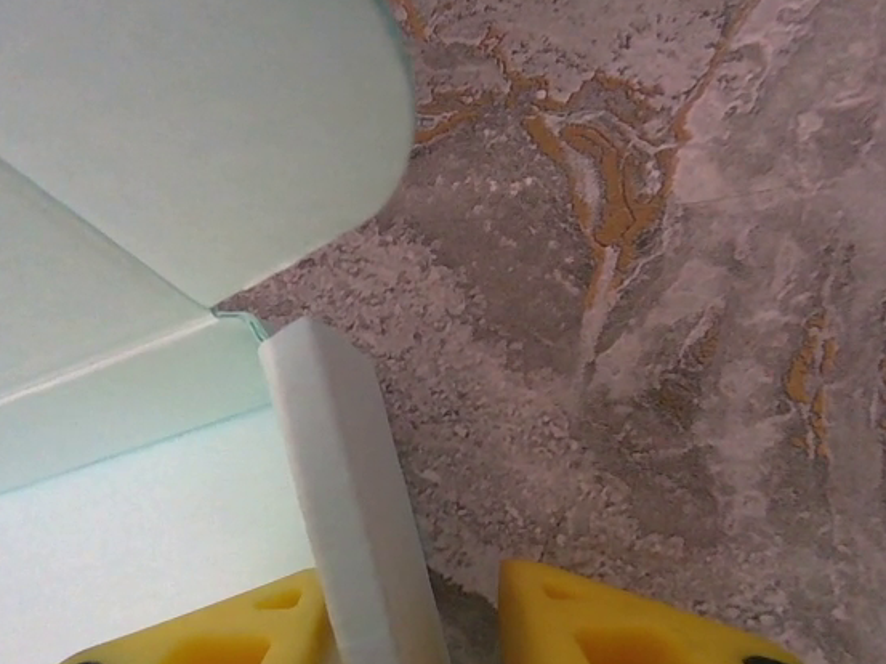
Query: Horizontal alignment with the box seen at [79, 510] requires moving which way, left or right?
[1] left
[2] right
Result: 1
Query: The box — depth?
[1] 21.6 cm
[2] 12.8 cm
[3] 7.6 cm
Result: 2
